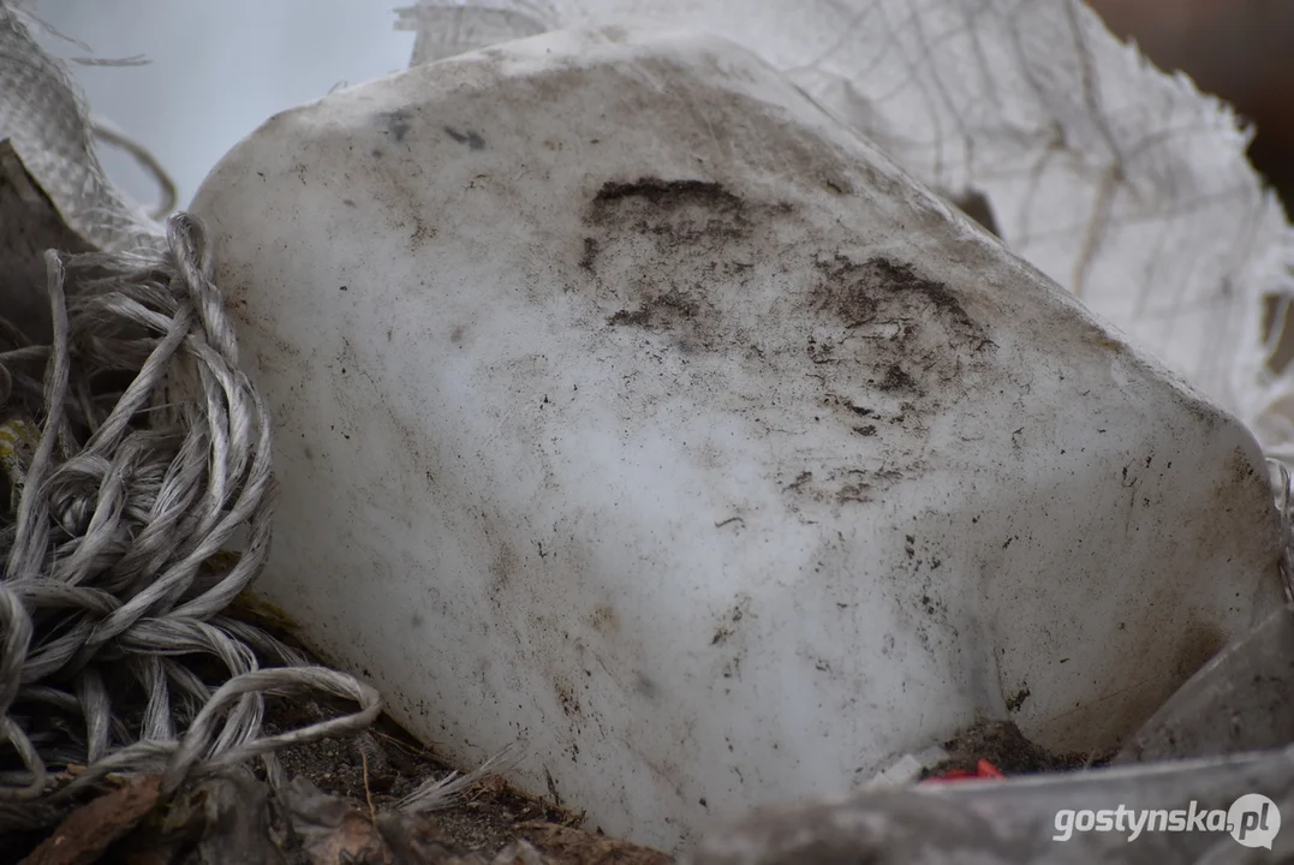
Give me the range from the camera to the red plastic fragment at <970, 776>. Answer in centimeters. Along the camera's viewing axis, the red plastic fragment at <970, 776> is 55.3 centimeters out.
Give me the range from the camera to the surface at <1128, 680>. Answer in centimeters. Along the camera's viewing axis, the surface at <1128, 680> is 64.9 centimeters out.
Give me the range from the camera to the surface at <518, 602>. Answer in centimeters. Along the camera's viewing axis, the surface at <518, 602> is 62.9 centimeters out.
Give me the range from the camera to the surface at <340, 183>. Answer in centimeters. Along the camera's viewing axis, the surface at <340, 183> is 69.2 centimeters out.
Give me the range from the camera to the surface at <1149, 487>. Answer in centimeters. Along the camera's viewing axis, the surface at <1149, 487> is 63.4 centimeters out.
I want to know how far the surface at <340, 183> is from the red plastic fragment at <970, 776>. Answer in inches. Straight-line distance, the surface at <340, 183> to the red plastic fragment at <970, 776>: 12.5 inches.
